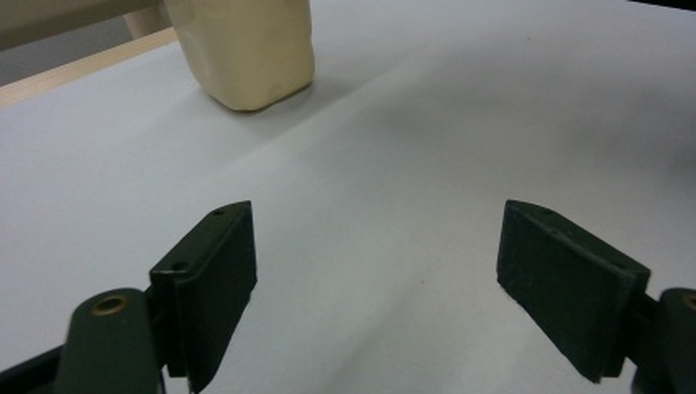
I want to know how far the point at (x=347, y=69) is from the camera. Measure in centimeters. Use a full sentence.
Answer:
The point at (x=347, y=69) has a depth from the camera of 32.6 centimeters.
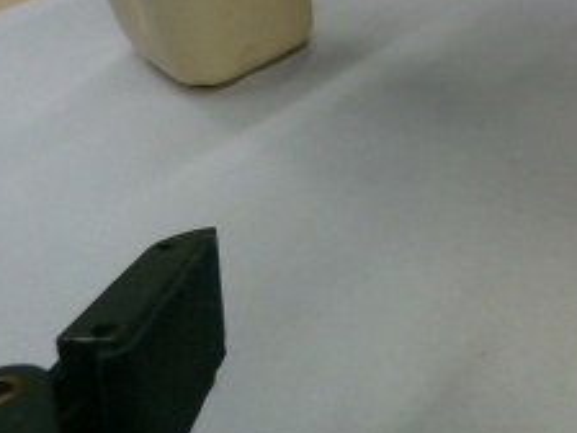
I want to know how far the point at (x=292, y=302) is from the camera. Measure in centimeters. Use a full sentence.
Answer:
The point at (x=292, y=302) has a depth from the camera of 19.5 centimeters.
